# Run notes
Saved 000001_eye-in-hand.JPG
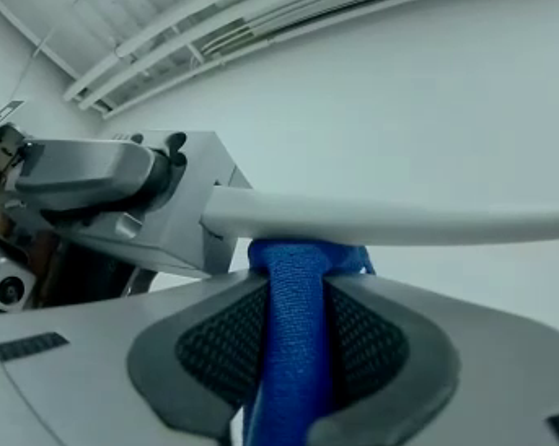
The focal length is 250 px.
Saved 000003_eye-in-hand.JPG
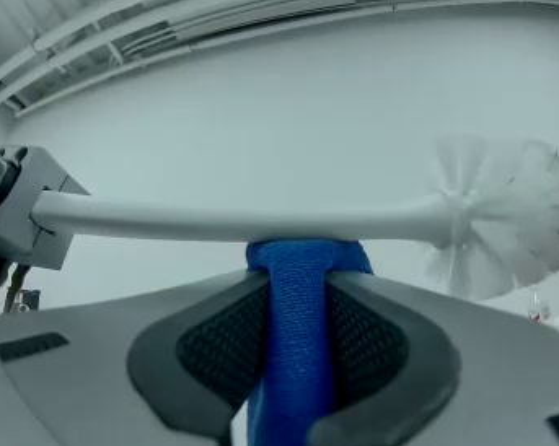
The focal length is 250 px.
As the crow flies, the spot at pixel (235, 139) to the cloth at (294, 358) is 1.11 meters.
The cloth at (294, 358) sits 0.10 meters from the camera.
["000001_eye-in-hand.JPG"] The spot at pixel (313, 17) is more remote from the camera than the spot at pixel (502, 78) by 0.51 meters.
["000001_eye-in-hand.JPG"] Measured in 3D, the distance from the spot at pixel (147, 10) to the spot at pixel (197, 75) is 0.69 meters.
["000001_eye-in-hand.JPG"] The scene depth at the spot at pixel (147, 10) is 1.33 meters.
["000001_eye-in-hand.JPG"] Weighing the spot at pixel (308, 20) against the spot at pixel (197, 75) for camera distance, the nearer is the spot at pixel (308, 20).
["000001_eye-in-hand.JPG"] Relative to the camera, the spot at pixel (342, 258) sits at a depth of 0.11 meters.
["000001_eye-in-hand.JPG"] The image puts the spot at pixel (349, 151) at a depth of 0.97 meters.
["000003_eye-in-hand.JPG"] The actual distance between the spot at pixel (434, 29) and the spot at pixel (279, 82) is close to 1.14 meters.
